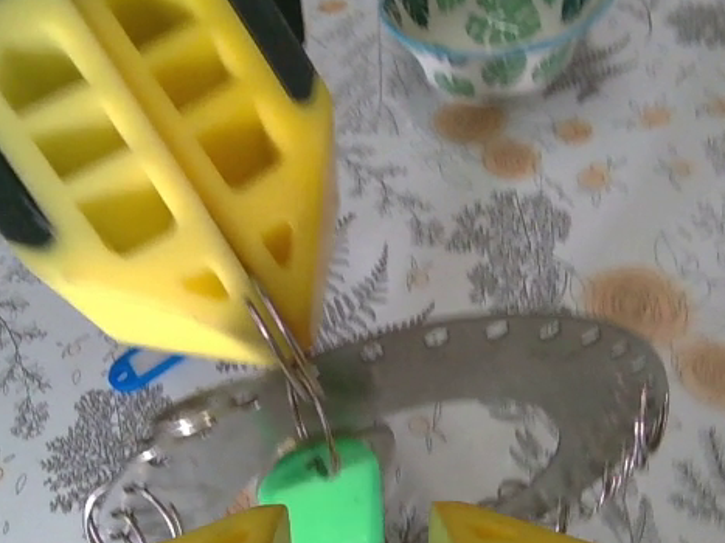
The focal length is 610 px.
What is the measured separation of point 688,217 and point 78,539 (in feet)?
0.96

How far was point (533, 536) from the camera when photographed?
0.08 meters

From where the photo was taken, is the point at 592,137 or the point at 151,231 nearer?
the point at 151,231

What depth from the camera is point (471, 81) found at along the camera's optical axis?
1.033 ft

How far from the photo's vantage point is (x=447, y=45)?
1.236 feet

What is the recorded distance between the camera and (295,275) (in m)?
0.09

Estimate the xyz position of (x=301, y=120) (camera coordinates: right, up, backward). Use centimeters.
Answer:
(-0.9, 2.3, -9.2)

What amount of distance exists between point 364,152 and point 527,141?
8.9 centimetres

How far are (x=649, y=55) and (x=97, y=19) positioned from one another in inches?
14.00

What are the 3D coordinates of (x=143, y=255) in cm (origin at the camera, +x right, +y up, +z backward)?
(-3.1, 0.2, -8.4)

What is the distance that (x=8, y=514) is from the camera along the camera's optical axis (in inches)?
9.27

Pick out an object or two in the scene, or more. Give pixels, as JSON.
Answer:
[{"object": "keyring", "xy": [534, 356]}, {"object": "green key", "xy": [322, 515]}]

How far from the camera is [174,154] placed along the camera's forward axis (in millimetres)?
87

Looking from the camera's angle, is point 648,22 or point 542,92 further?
point 648,22

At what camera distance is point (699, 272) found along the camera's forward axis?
0.26 m

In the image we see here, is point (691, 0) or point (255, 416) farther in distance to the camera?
point (691, 0)

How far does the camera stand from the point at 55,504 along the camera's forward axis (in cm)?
23.5
